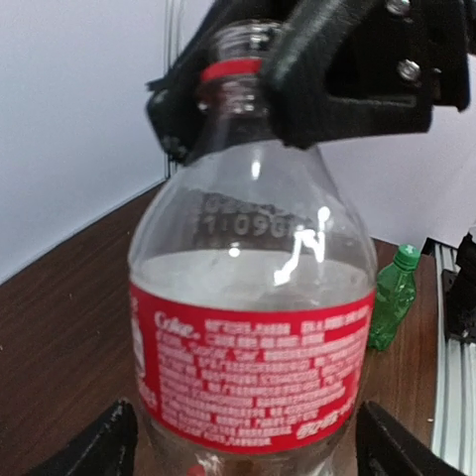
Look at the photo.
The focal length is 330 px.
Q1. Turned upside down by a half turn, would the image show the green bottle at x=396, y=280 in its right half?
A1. No.

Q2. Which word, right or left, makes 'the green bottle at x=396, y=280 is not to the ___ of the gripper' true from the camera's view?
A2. Left.

